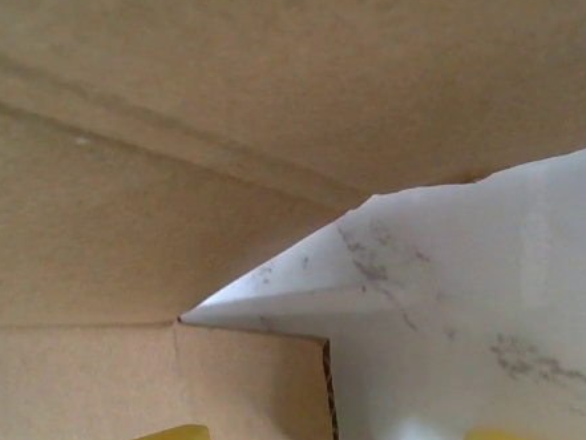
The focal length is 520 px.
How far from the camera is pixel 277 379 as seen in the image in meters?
0.113

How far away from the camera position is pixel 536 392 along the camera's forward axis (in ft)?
0.271

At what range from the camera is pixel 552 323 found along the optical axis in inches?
3.18

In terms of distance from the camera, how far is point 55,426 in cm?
16.3

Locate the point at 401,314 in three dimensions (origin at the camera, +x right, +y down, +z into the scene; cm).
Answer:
(2.0, 1.8, 9.6)

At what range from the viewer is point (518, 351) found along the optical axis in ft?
0.275

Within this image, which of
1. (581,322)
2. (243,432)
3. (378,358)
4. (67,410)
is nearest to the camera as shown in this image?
(581,322)

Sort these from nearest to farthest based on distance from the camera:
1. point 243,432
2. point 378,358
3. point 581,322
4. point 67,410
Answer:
point 581,322 → point 378,358 → point 243,432 → point 67,410

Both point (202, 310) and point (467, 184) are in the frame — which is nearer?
point (467, 184)

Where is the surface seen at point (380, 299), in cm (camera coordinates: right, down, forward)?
(1.7, 1.5, 9.8)

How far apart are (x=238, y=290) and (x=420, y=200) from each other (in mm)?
47

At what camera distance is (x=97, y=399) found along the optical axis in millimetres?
150

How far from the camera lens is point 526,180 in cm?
8.2

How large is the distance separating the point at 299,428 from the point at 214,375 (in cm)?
2.5

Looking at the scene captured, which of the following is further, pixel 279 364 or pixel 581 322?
pixel 279 364

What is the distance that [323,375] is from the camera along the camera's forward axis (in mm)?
105

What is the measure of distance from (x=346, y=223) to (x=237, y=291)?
3.2cm

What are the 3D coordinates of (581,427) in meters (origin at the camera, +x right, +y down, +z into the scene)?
(0.046, 0.033, 0.079)

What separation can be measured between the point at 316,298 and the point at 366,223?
19mm

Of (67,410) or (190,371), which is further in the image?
(67,410)

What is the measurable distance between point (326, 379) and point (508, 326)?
0.127ft

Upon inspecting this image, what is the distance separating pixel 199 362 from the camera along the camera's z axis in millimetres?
126
